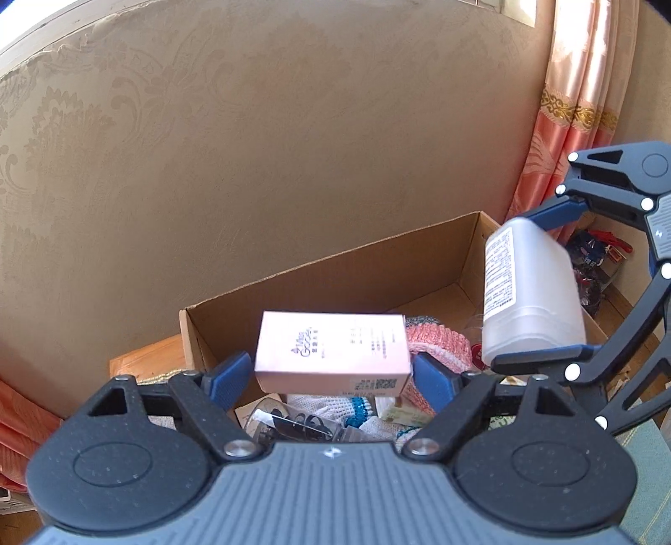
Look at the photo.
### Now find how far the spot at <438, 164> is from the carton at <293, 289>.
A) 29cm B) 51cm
B)

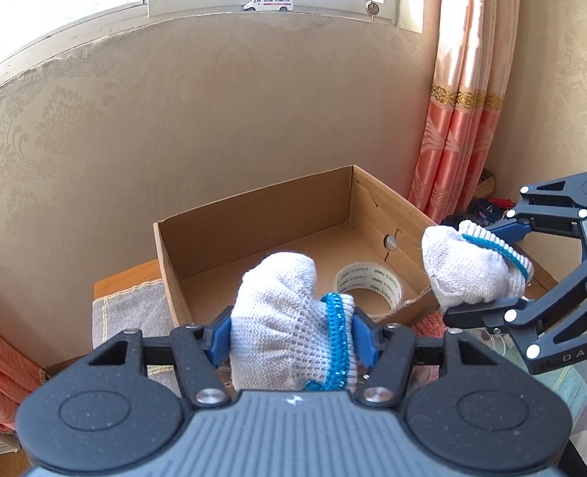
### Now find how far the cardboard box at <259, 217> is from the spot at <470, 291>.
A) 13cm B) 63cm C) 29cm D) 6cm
C)

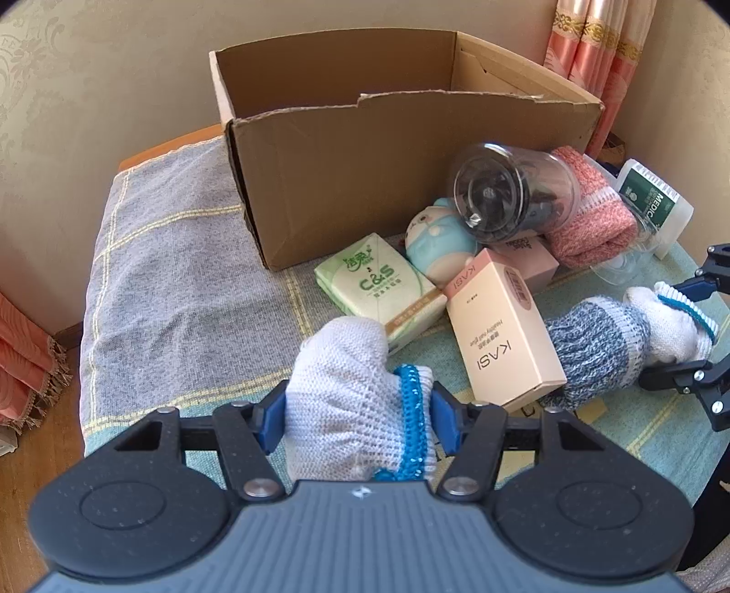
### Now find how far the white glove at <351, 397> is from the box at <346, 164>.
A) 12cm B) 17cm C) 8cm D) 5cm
A)

